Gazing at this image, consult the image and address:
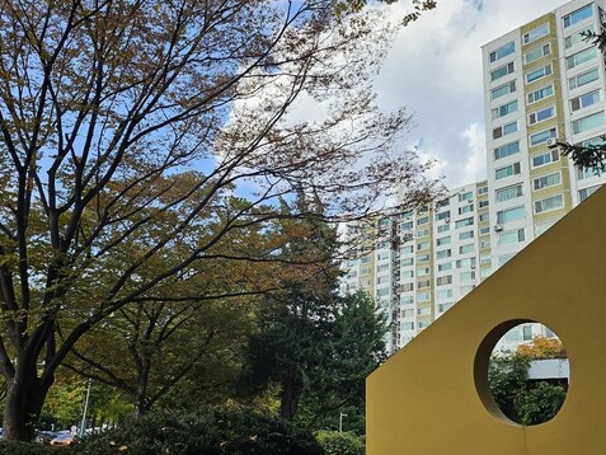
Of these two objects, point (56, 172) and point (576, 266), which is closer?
point (576, 266)

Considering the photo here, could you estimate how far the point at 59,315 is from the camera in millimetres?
9270

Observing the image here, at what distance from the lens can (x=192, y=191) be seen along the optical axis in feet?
33.0

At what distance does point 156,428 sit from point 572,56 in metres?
35.2

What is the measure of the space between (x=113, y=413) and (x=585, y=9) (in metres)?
35.3

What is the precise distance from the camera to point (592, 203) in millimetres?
4016

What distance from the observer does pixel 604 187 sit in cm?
396

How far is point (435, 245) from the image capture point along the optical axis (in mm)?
57582

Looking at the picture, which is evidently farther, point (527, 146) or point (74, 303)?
point (527, 146)

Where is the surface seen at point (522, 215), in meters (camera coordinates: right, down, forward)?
(13.67, -0.75, 33.71)

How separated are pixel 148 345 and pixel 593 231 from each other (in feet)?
45.9

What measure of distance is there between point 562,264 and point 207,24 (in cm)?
686

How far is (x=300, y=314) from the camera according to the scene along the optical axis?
2252 centimetres

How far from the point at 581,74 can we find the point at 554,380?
28211 mm

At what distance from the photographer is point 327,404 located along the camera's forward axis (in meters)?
21.6

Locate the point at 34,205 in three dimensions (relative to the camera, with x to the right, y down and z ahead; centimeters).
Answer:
(-578, -48, 1203)

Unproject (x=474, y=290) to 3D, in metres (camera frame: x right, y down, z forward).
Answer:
(1.50, 0.55, 4.74)

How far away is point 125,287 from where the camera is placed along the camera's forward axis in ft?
35.4

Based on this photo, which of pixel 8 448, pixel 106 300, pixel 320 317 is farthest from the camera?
pixel 320 317

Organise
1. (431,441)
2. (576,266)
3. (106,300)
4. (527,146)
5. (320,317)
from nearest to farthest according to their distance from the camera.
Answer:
(576,266) < (431,441) < (106,300) < (320,317) < (527,146)

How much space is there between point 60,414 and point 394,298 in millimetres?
40956

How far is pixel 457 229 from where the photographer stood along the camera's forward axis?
55155 mm

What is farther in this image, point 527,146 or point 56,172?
point 527,146
